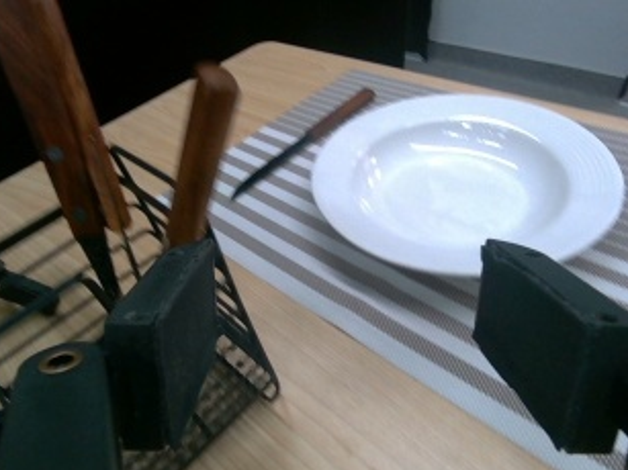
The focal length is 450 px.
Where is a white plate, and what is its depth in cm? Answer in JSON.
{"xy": [449, 170], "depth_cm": 36.0}
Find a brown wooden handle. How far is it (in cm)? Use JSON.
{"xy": [217, 88], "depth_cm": 11.7}
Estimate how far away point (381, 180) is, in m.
0.36
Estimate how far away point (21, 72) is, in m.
0.16
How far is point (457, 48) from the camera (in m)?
1.82
